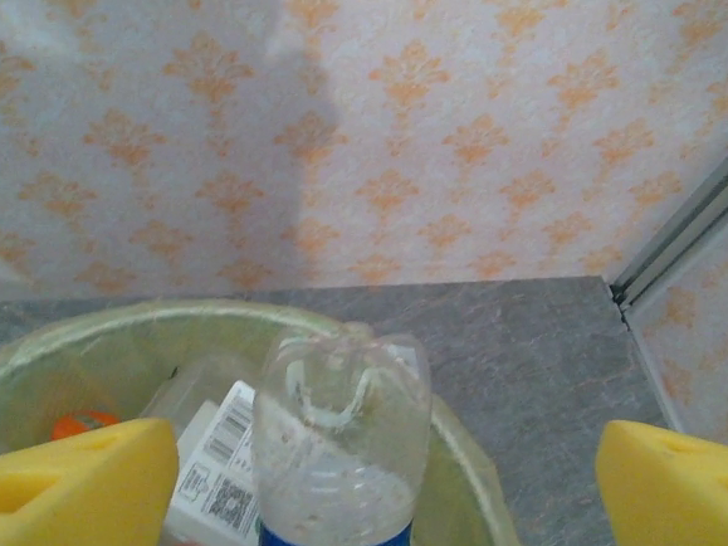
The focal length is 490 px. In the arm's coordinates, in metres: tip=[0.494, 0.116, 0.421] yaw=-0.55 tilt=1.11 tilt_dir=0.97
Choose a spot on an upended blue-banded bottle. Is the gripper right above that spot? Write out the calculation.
Upended blue-banded bottle: at (353, 503)
Going straight down, the gripper lands at: (363, 517)
Offset right in the image: about -0.003 m
Offset up in the image: about 0.003 m
Image right, in the arm's axes = (cos(yaw), sin(yaw)) = (cos(-0.55), sin(-0.55)) = (0.853, -0.523)
Image up, in the arm's axes = (-sin(yaw), cos(yaw)) = (0.523, 0.853)
Move = offset right * image right + offset up * image up = -0.003 * (0.853, -0.523) + 0.003 * (0.523, 0.853) = (-0.001, 0.004) m
New position = tip + move = (0.494, 0.116) + (-0.001, 0.004) = (0.493, 0.120) m
Length of the move = sqrt((-0.001)^2 + 0.004^2) = 0.004 m
Lined up (within 0.02 m)? 0.004 < 0.02, so yes
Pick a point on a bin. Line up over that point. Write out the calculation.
Bin: at (108, 359)
Going straight down, the gripper lands at: (363, 517)
Offset right in the image: about -0.122 m
Offset up in the image: about 0.074 m
Image right, in the arm's axes = (cos(yaw), sin(yaw)) = (cos(-0.55), sin(-0.55)) = (0.853, -0.523)
Image up, in the arm's axes = (-sin(yaw), cos(yaw)) = (0.523, 0.853)
Move = offset right * image right + offset up * image up = -0.122 * (0.853, -0.523) + 0.074 * (0.523, 0.853) = (-0.065, 0.127) m
New position = tip + move = (0.494, 0.116) + (-0.065, 0.127) = (0.429, 0.243) m
Length of the move = sqrt((-0.065)^2 + 0.127^2) = 0.143 m
Lined up before the move (within 0.02 m)? 0.143 >= 0.02, so no
